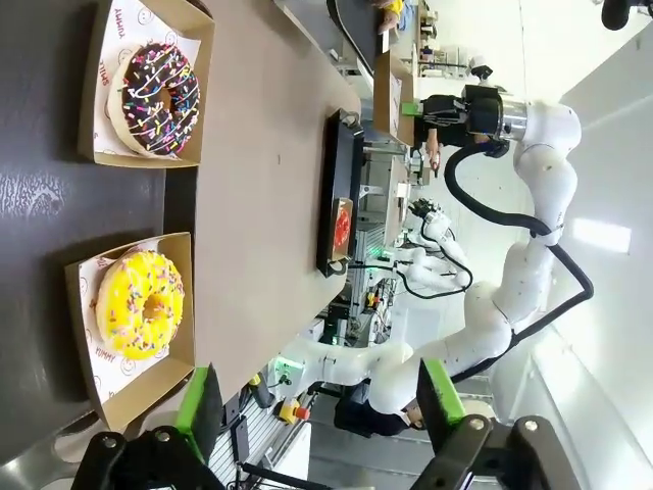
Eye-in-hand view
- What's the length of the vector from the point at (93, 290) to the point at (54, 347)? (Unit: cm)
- 5.5 centimeters
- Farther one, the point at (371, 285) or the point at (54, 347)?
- The point at (371, 285)
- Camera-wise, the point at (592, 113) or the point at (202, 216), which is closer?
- The point at (202, 216)
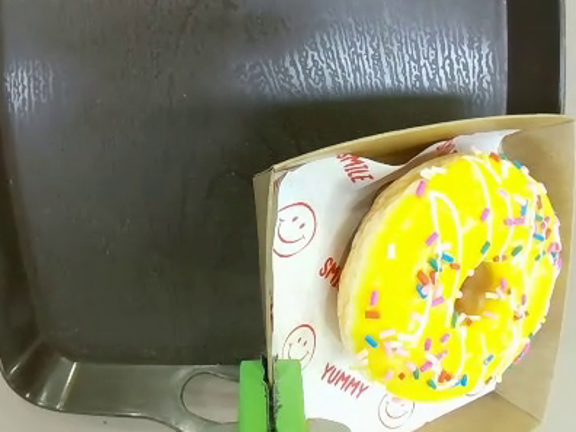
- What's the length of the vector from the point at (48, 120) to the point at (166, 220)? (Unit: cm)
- 7.8 centimeters
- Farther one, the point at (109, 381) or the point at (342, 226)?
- The point at (109, 381)
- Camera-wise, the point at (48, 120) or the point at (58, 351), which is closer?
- The point at (48, 120)
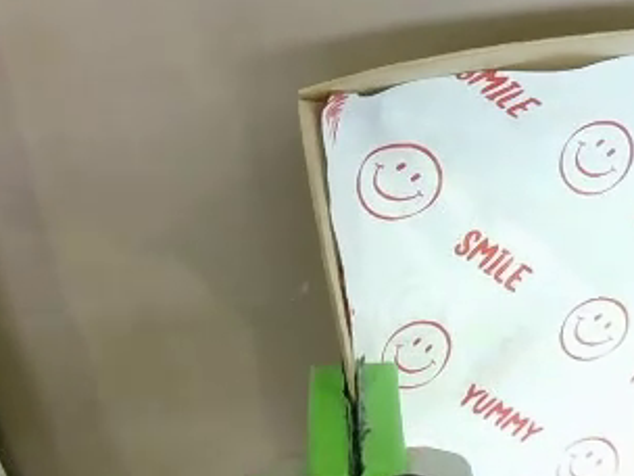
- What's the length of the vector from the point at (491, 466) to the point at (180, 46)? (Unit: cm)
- 12.4 centimeters
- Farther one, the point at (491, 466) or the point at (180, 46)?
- The point at (491, 466)
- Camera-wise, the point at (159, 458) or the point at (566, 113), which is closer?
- The point at (566, 113)
